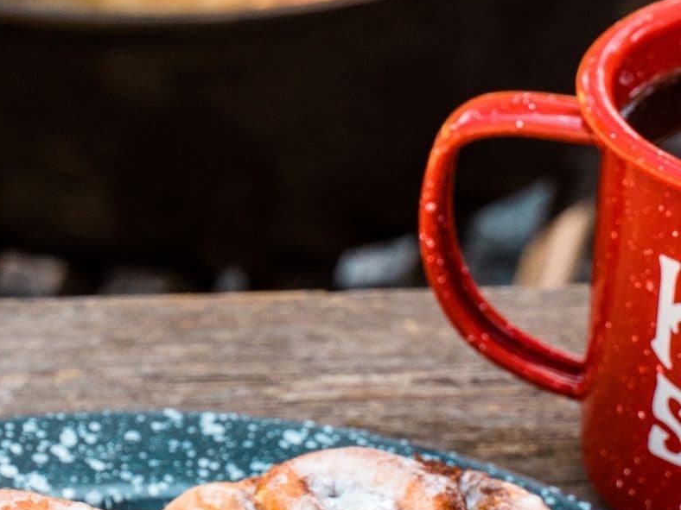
**Question:** From where this photo was taken, how far away is the mug handle at (449, 252)? Answer in a sentence.
**Answer:** The camera is 632 mm from the mug handle at (449, 252).

